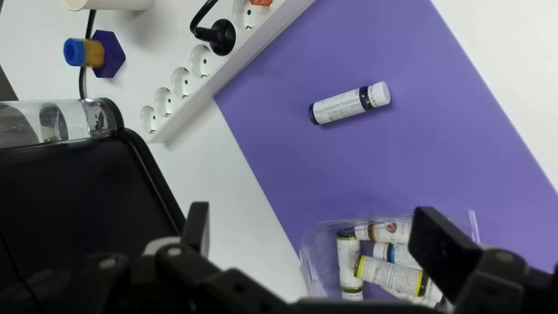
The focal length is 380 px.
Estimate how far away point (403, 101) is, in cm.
36.1
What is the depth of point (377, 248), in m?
0.381
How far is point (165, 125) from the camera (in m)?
0.515
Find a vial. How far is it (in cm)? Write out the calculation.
Position in the image: (348, 104)
Endpoints: (309, 117), (389, 90)
Size in pixels = sqrt((389 - 309)**2 + (117 - 90)**2) = 84 px
Real size ~ 8.1 cm
Depth = focal length * real size / size in pixels = 380 * 8.1 / 84 = 36.6 cm
